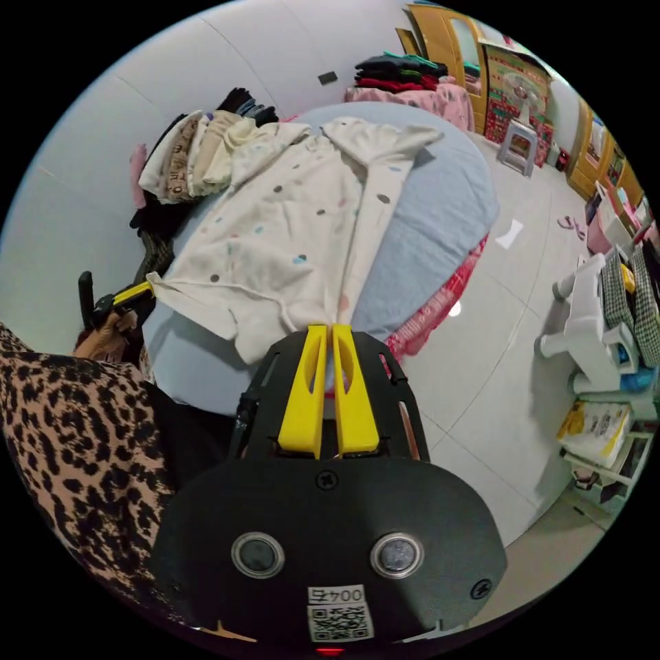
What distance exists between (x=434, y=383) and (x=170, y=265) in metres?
1.39

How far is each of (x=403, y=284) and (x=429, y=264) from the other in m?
0.05

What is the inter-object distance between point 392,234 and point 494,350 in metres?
1.07

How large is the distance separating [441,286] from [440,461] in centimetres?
110.5

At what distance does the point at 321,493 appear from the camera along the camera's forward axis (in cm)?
4.2

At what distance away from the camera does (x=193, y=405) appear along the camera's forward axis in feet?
1.20

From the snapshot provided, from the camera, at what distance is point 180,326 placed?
44.3 centimetres

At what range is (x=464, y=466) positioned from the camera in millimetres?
801

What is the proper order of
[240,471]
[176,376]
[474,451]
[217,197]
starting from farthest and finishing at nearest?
[474,451], [217,197], [176,376], [240,471]

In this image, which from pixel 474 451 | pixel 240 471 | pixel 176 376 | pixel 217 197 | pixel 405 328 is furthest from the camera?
pixel 474 451

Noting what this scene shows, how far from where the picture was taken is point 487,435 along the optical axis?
79.6cm

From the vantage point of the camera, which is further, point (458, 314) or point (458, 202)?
point (458, 314)

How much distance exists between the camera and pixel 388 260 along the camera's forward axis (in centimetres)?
28.0

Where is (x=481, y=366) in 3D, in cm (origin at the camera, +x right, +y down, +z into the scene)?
(87.0, 18.2, 88.9)

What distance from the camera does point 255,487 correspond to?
0.138ft

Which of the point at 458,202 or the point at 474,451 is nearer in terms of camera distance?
the point at 458,202

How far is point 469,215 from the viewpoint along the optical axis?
248 millimetres

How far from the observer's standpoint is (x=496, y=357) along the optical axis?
2.836ft

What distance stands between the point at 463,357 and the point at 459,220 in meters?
0.93

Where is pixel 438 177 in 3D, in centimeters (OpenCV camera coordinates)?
(22.6, -32.4, 28.0)

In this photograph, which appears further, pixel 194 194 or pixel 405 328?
pixel 194 194

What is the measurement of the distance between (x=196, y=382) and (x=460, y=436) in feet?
4.08

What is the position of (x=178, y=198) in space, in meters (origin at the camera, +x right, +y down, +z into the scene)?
(-0.599, -0.541, 0.504)
